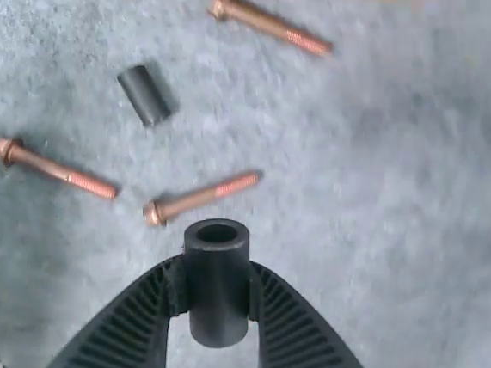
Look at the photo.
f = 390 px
[request] whats closer to the camera the black sleeve at pixel (217, 245) or the loose sleeve at pixel (144, 95)
[reply] black sleeve
[request] Does a 2.9 cm opening suffice to grasp the loose sleeve at pixel (144, 95) across its width? (Y/N)
[reply] Y
[request] So how long's the loose sleeve at pixel (144, 95)? Use centimeters. Digits only.
[reply] 3
